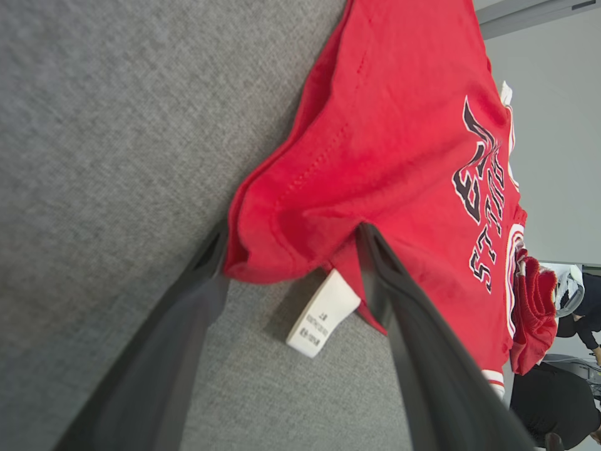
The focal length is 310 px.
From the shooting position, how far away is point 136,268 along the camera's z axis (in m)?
0.077

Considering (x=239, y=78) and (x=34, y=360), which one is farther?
(x=239, y=78)

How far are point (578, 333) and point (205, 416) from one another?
3083 millimetres

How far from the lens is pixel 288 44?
10.2 centimetres

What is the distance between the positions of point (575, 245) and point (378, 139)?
124.3 cm

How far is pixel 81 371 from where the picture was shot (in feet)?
0.231

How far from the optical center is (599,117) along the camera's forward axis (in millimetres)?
663

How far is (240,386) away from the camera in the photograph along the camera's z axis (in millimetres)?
106

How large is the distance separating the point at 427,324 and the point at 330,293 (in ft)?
0.184

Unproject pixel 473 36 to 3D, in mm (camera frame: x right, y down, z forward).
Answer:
(143, -156, 250)

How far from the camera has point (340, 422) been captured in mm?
151

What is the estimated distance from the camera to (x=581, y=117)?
2.222ft

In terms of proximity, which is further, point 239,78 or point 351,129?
point 351,129

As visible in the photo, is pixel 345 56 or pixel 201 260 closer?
pixel 201 260

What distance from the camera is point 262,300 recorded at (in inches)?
4.27

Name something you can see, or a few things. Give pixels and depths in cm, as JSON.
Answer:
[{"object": "white care label", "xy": [323, 314], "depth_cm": 12.6}]

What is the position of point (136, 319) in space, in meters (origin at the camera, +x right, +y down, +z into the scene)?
(-0.043, 0.024, 0.078)

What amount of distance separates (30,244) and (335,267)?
0.099 m
